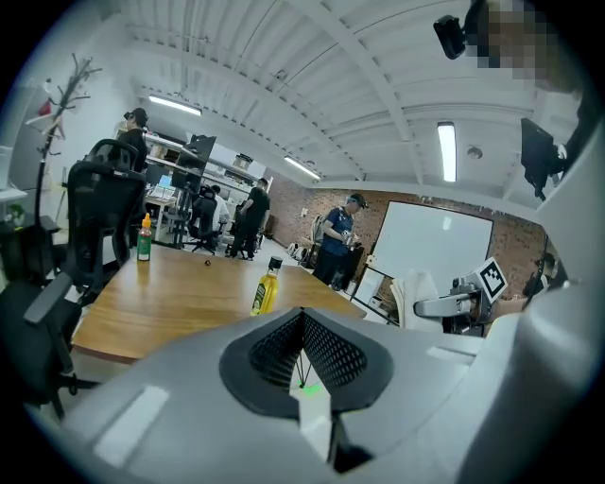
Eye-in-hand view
what is distance between the bottle at (265, 287) and pixel (338, 168)
Report lengths in m.
4.17m

How far away from the viewer does pixel (295, 290) sit (m)?
0.67m

Compute the norm of the vector from pixel (295, 290) to pixel (316, 147). Report lengths in m.
3.44m

